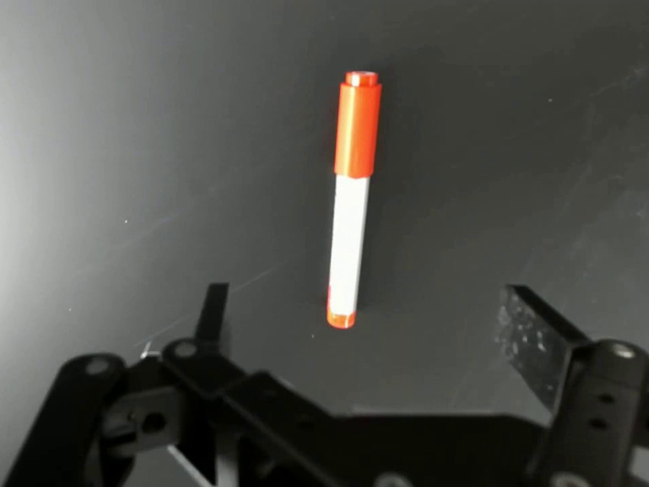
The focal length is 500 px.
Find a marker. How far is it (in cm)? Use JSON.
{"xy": [361, 86], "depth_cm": 22.8}
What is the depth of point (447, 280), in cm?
29.3
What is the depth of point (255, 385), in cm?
9.6
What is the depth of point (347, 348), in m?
0.314
